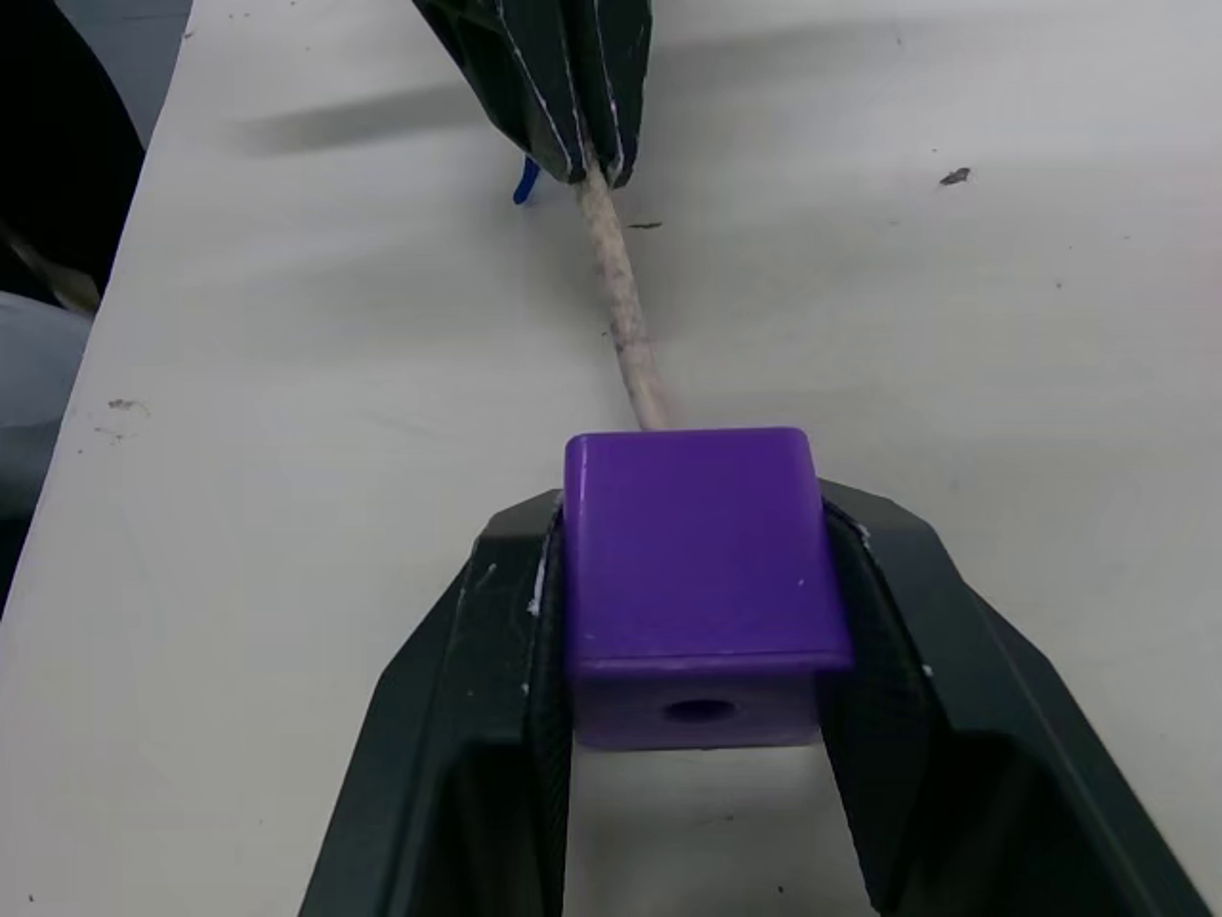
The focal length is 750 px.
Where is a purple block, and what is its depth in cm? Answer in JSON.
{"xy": [705, 575], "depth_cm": 7.5}
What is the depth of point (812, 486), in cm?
8.1
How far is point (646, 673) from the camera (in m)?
0.070
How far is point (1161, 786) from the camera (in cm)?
8.7
